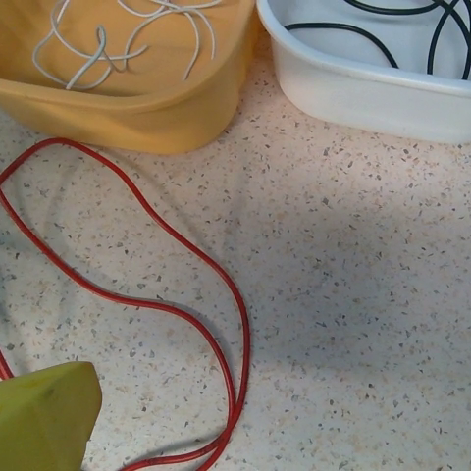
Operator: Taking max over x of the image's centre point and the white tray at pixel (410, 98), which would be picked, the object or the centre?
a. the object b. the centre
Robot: a.
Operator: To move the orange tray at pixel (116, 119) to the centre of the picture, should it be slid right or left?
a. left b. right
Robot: b.
